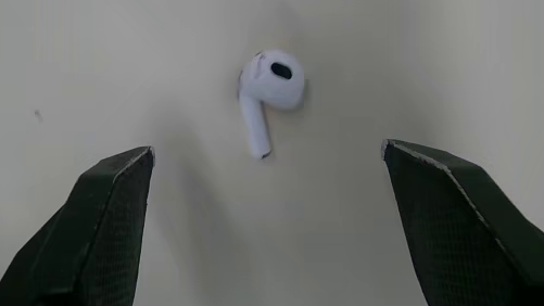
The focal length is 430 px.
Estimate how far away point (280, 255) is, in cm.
12.9
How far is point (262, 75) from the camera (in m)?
0.112
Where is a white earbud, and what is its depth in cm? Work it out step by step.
Position in the image: (272, 80)
Opposite edges: (246, 127), (290, 54)
Apparent size = √((290 - 246)² + (127 - 54)²) = 85 px
Real size ≈ 2.4 cm
Depth = focal length × real size / apparent size = 430 × 2.4 / 85 = 12.1 cm
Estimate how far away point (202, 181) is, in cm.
12.5
